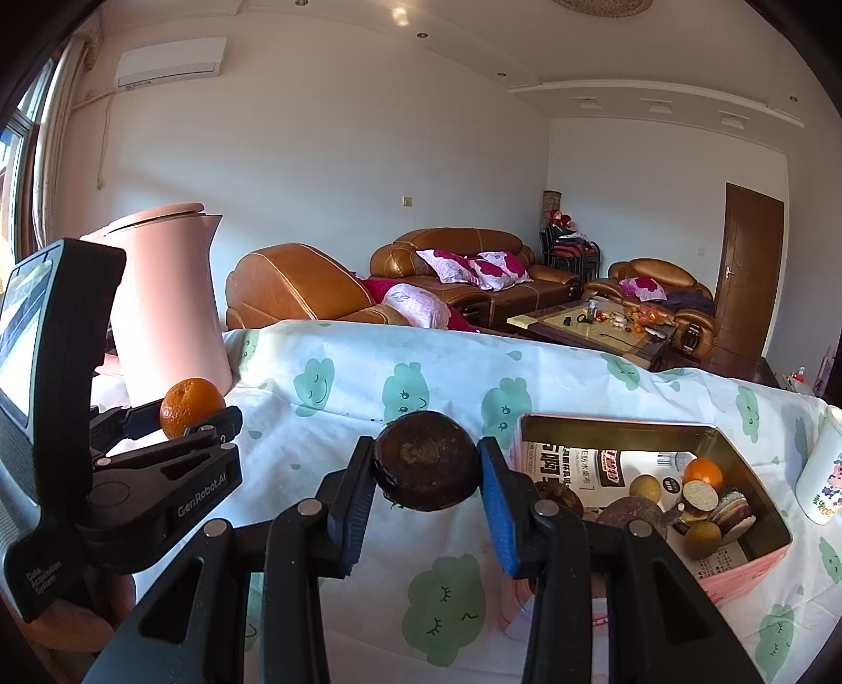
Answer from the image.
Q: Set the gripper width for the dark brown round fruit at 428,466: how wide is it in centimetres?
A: 3.6 cm
